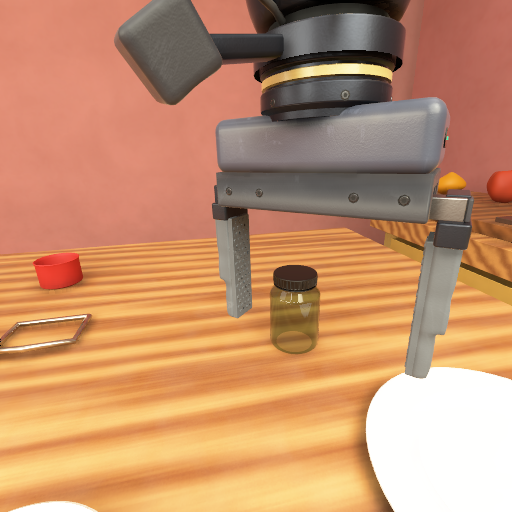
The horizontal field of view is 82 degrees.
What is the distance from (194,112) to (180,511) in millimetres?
2123

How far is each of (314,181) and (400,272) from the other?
2.230 feet

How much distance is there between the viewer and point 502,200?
1.184 metres

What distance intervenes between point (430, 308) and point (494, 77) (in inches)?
75.94

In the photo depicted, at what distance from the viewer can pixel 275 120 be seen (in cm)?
14.1

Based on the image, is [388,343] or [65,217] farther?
[65,217]

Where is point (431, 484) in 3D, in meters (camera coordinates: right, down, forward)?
(0.156, 0.203, 0.262)

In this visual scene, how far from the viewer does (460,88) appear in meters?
1.637

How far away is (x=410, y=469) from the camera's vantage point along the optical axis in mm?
266

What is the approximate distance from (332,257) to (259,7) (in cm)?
76.1

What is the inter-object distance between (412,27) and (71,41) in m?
2.249

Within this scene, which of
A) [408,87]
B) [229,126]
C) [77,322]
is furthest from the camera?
[408,87]

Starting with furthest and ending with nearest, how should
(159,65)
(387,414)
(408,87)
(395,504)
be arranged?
(408,87) → (387,414) → (395,504) → (159,65)

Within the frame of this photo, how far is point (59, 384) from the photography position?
1.308 ft

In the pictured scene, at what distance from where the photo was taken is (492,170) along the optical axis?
150.4 centimetres

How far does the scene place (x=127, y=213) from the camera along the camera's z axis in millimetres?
2099

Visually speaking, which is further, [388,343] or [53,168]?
[53,168]

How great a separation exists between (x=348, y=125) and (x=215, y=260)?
2.436ft

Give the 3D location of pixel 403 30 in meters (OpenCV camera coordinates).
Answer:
(0.061, -0.093, 0.122)

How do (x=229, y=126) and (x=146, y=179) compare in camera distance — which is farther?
(x=146, y=179)

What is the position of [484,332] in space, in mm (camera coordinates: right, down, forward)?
(375, 126, 485)

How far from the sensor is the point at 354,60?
11.9 cm

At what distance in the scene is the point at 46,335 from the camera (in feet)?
1.673
